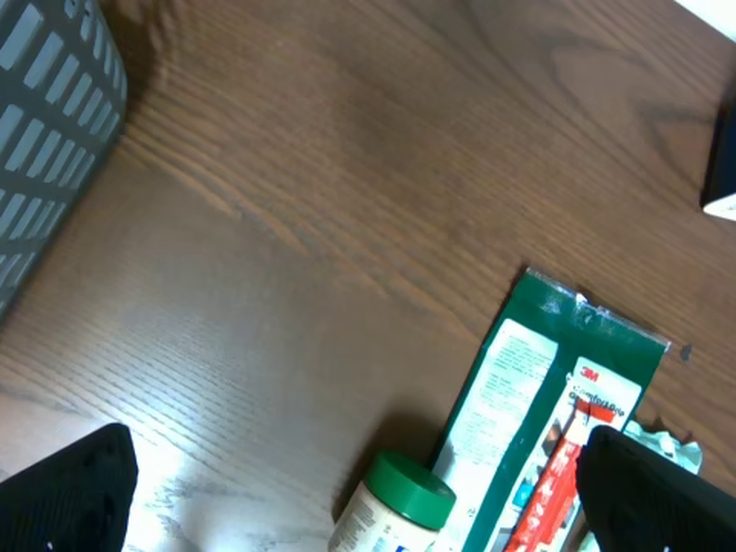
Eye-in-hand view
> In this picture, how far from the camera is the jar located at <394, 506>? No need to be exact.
~34 cm
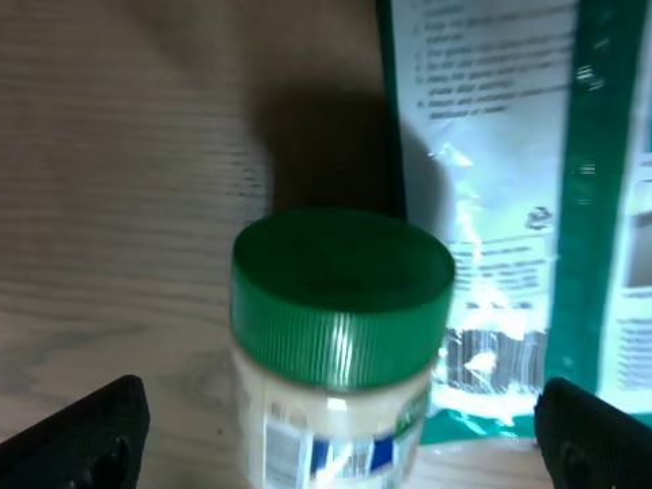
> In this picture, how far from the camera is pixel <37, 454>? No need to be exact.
~7 cm
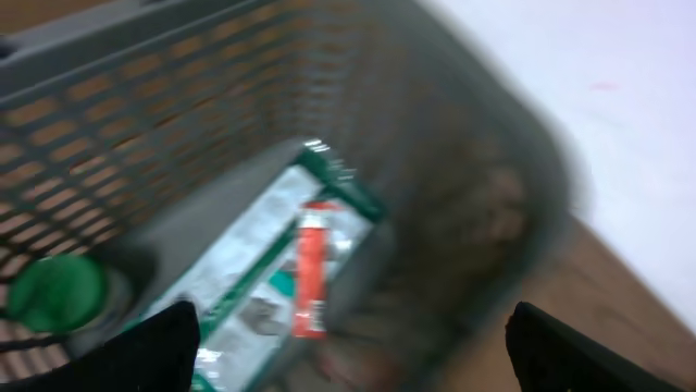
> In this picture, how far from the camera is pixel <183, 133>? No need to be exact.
~33 cm
